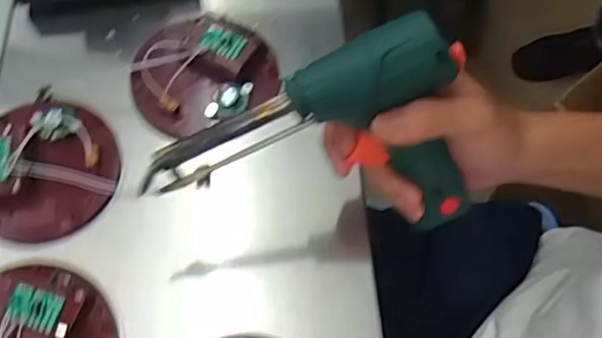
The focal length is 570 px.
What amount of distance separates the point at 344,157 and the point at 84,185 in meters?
0.205

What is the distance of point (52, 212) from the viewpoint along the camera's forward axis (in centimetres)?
41.6

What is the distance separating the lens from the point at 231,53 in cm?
47.7

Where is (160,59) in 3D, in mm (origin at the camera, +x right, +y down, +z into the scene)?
(-115, -87, 454)

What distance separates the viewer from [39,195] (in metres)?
0.417

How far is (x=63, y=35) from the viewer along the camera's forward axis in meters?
0.562

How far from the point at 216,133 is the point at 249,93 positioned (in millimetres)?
147

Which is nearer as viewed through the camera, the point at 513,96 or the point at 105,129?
the point at 105,129

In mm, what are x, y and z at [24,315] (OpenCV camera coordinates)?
(-183, 96, 359)

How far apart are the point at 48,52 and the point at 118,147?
200 millimetres

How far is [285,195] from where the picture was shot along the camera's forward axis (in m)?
0.533

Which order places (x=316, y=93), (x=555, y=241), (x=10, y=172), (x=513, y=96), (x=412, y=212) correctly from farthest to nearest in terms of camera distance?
(x=513, y=96) → (x=555, y=241) → (x=10, y=172) → (x=412, y=212) → (x=316, y=93)

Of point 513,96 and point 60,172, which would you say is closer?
point 60,172

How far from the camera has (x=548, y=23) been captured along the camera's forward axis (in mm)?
1590

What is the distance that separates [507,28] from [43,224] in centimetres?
139.2

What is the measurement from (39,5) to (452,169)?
39.9 cm

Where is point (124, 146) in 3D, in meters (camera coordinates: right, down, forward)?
(-0.144, -0.017, 0.451)

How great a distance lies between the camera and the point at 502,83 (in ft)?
5.108

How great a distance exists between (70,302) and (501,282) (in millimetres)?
354

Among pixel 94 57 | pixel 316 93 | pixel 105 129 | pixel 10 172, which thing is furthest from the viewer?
pixel 94 57

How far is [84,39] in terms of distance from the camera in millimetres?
570

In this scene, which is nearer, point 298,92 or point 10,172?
point 298,92

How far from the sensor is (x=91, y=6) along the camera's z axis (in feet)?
1.722
